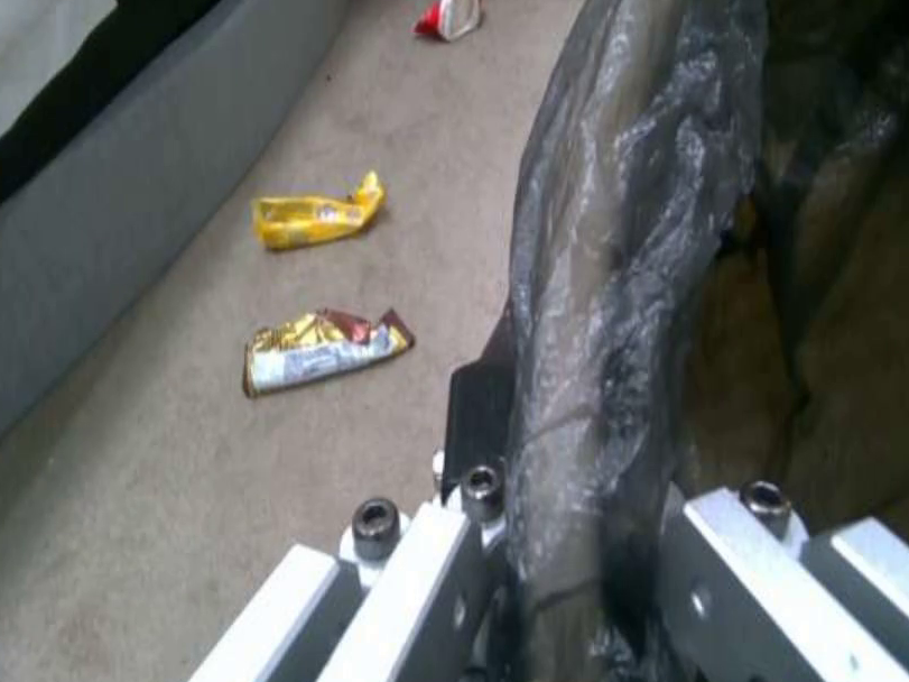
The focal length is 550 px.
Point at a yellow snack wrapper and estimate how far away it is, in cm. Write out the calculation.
Pixel: (286, 223)
Edges: (255, 229), (383, 198)
Size in pixels = sqrt((383 - 255)^2 + (229 - 198)^2) = 132 px
Real size ≈ 18.7 cm
Distance from the camera = focal length * real size / size in pixels = 550 * 18.7 / 132 = 77.9 cm
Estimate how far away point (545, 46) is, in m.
1.091
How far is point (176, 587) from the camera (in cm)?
49.9
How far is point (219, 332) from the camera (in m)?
0.707
